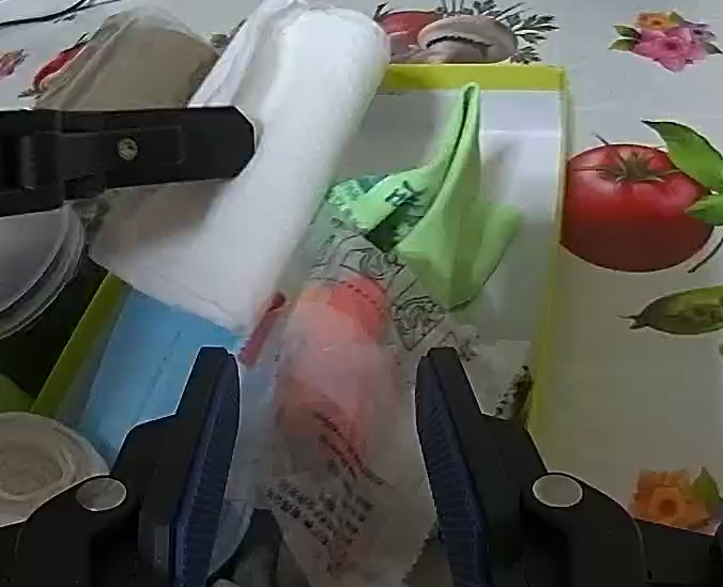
Distance, pixel (47, 553) to pixel (5, 416), in cm? -> roughly 10.3 cm
Which is more close to camera, pixel (5, 416) or pixel (721, 261)? -> pixel (5, 416)
Estimate depth: pixel (501, 406). Answer in cm. -> roughly 16.9 cm
Is pixel (47, 553) farther from the camera than pixel (180, 205)? Return a boolean. -> false
From this vantage point, how far off is pixel (600, 101), in cm? -> roughly 27.7 cm
Could you estimate how far pixel (139, 359) is from the camera, in cm? -> roughly 17.7 cm
Measure pixel (600, 101) to pixel (721, 261), straight line. Answer in cm. -> roughly 10.2 cm
Give me the direct distance from pixel (501, 406) to pixel (139, 359). Answer in cm. -> roughly 9.9 cm
